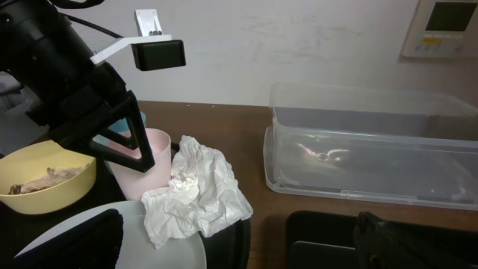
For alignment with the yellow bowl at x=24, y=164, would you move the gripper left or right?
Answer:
left
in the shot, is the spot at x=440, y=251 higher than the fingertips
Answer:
no
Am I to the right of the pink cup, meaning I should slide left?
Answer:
yes
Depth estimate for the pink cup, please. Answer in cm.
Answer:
27.8
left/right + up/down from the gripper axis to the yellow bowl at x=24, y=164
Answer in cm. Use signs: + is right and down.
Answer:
-30.1, 10.9
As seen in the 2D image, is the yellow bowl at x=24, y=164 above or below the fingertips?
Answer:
above
